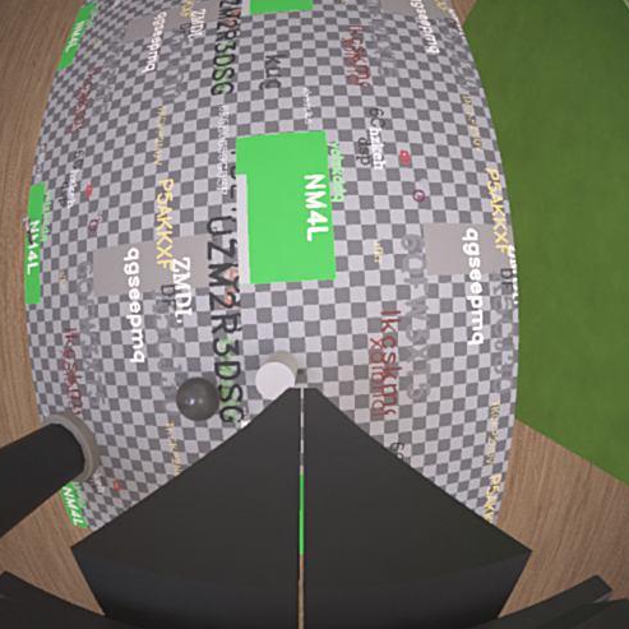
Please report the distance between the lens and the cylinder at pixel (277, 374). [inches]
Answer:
The cylinder at pixel (277, 374) sits about 9.8 inches away.
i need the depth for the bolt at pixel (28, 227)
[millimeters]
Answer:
Close to 296 millimeters.
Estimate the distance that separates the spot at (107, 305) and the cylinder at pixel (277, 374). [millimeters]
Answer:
~208 millimeters
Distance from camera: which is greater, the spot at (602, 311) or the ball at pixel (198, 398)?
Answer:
The spot at (602, 311), I'd say.
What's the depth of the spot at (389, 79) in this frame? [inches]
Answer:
Estimated at 11.9 inches.
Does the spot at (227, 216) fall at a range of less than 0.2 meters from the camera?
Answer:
no
